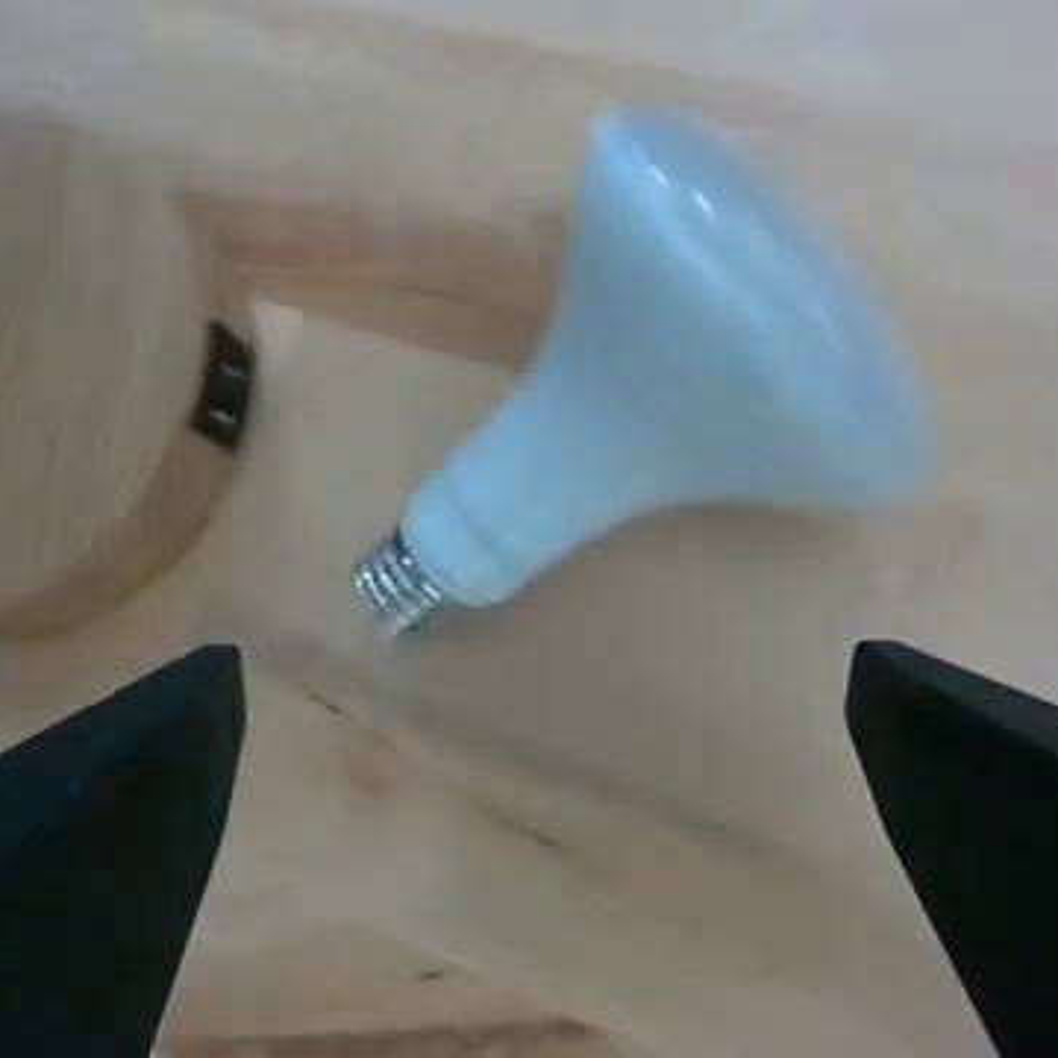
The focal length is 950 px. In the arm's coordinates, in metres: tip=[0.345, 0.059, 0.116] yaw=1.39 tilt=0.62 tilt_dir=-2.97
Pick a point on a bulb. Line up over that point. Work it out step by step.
Bulb: at (709, 310)
Spot straight below the gripper: (655, 716)
Gap right in the picture ≈ 0.017 m
Gap up in the picture ≈ 0.063 m
Picture right, in the arm's axes = (cos(yaw), sin(yaw)) = (cos(1.39), sin(1.39)) = (0.180, 0.984)
Picture up, in the arm's axes = (-sin(yaw), cos(yaw)) = (-0.984, 0.180)
Move = gap right × picture right + gap up × picture up = 0.017 × (0.180, 0.984) + 0.063 × (-0.984, 0.180) = (-0.059, 0.028) m
Target = tip + move = (0.345, 0.059) + (-0.059, 0.028) = (0.286, 0.087) m
Length of the move = √((-0.059)² + 0.028²) = 0.065 m
Lined up before the move (within 0.02 m)? 0.065 ≥ 0.02, so no
